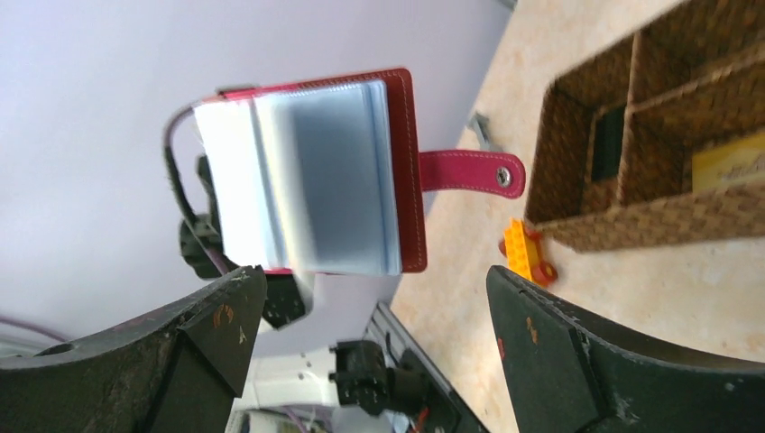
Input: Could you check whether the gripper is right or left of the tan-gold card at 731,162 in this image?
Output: left
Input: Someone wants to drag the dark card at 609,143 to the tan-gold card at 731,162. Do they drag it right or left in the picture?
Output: right
